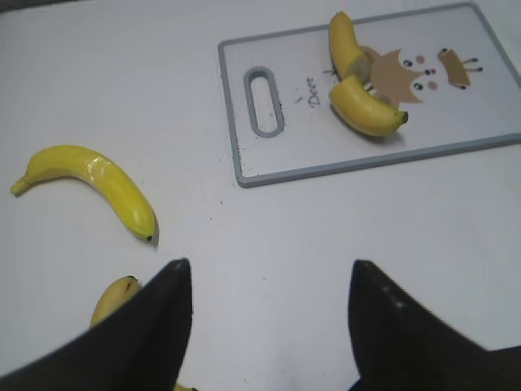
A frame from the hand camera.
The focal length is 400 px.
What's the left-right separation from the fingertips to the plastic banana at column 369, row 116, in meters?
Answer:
right by 0.112 meters
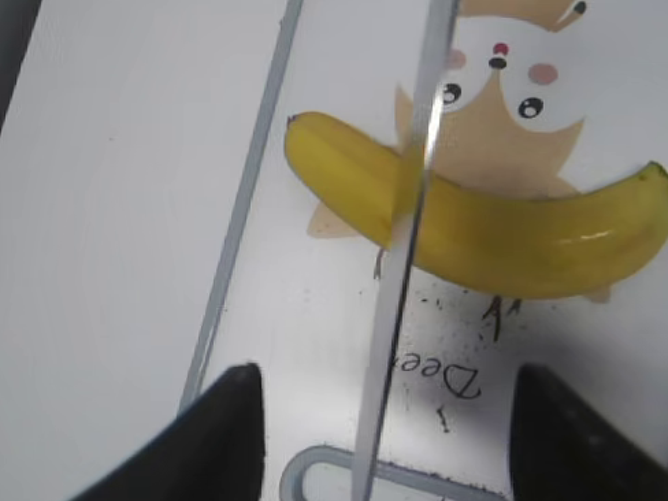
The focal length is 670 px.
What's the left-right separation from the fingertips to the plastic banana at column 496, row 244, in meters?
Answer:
right by 0.045 meters
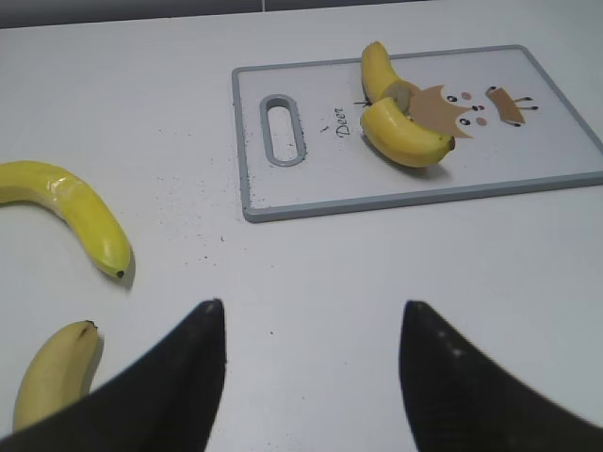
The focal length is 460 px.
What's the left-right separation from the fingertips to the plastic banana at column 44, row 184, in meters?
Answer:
left by 0.226 meters
